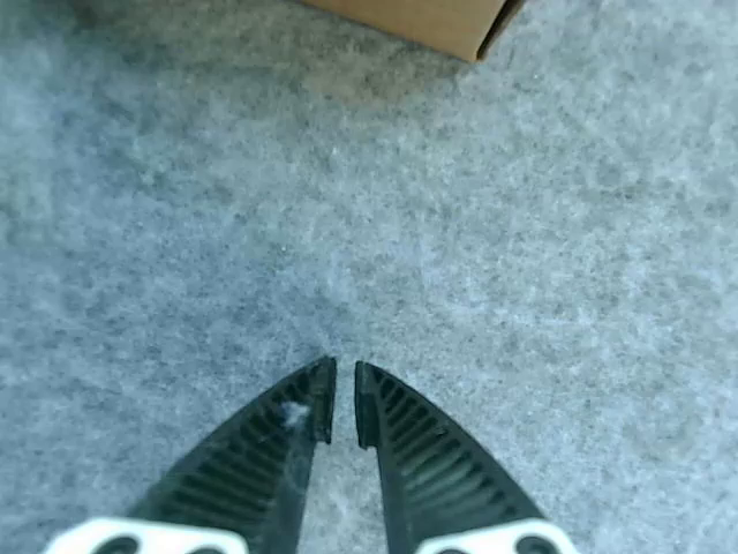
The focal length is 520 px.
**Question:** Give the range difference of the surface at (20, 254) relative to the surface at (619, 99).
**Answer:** -21 mm

